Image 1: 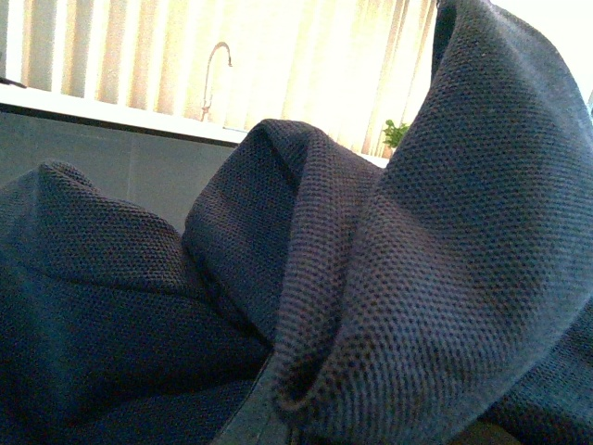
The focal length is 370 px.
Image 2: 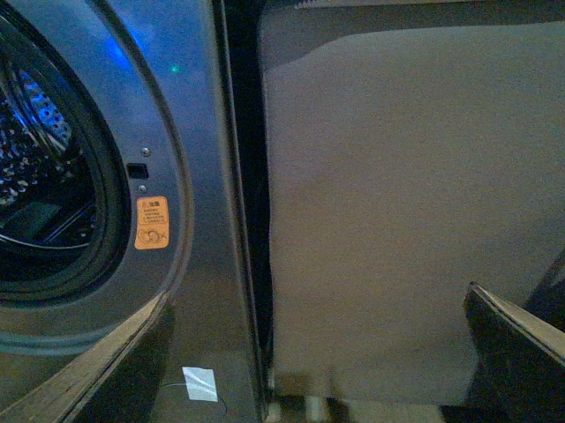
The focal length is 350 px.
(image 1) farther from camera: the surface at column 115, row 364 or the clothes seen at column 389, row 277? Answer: the surface at column 115, row 364
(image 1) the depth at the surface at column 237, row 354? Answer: 3.3 inches
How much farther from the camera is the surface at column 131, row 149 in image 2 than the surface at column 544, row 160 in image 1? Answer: 9.6 inches
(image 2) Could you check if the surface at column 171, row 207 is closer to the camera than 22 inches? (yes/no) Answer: yes
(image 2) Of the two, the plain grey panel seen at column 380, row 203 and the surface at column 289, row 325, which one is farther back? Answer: the surface at column 289, row 325
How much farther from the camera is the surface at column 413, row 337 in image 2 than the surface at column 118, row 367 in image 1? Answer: 14.0 inches
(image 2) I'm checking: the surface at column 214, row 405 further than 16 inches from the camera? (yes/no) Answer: yes
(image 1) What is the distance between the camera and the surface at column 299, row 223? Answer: 2.6 inches
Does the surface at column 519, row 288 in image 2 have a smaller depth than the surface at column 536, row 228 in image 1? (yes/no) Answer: no
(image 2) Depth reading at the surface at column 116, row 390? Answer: 2.8 inches
